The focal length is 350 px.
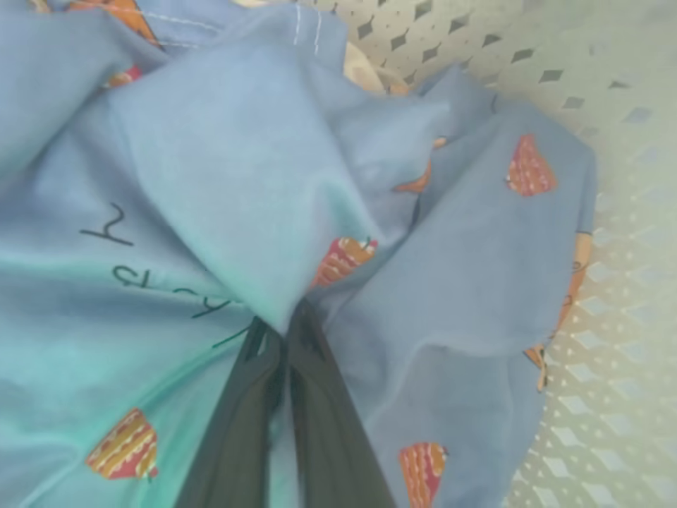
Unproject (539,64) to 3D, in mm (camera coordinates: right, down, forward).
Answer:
(63, -59, 112)

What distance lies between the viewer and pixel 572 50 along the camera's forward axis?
104 mm

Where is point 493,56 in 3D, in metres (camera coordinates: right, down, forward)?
(0.050, -0.064, 0.116)

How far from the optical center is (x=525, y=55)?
111 millimetres

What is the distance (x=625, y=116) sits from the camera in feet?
0.356

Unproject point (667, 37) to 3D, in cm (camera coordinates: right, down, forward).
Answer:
(8.2, -5.4, 8.8)

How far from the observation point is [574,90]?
0.372 feet

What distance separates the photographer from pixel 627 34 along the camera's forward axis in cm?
9.3

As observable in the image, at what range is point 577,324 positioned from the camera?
0.457ft

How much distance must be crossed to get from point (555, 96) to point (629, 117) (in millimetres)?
22

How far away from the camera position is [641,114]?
0.345 ft

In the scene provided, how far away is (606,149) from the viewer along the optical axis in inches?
4.70

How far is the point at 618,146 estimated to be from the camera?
0.115 m
